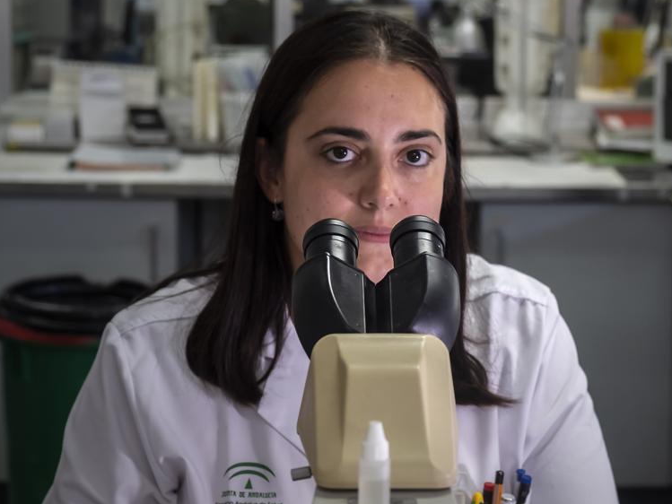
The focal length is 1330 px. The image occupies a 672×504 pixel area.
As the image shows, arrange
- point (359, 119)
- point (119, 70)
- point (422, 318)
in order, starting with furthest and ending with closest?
point (119, 70), point (359, 119), point (422, 318)

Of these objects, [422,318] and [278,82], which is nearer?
[422,318]

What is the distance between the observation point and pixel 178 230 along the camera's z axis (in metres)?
3.40

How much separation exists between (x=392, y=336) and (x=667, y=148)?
9.15 ft

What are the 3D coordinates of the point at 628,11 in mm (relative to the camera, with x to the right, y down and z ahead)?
(1181, -973, 5335)

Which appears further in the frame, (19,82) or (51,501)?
(19,82)

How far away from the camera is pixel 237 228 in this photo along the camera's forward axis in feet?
5.10

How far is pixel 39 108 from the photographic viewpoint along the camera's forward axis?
3916 mm

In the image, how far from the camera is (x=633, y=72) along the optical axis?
14.2 feet

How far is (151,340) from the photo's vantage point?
1.49m

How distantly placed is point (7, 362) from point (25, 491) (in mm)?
271

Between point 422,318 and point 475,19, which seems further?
point 475,19

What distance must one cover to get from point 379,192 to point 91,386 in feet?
1.28

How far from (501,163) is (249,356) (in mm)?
2252

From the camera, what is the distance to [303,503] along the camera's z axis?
1421 millimetres

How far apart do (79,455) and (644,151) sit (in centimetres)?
263

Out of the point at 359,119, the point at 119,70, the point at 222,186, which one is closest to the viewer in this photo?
the point at 359,119

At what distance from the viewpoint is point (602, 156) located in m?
3.70

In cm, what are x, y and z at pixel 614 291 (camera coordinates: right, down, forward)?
(70, 10, 331)

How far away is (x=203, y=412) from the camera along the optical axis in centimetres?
146

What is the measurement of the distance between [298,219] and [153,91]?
2616 mm

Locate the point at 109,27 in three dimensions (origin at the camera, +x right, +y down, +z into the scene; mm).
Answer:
(-758, -754, 4495)

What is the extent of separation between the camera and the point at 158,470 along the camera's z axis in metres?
1.42
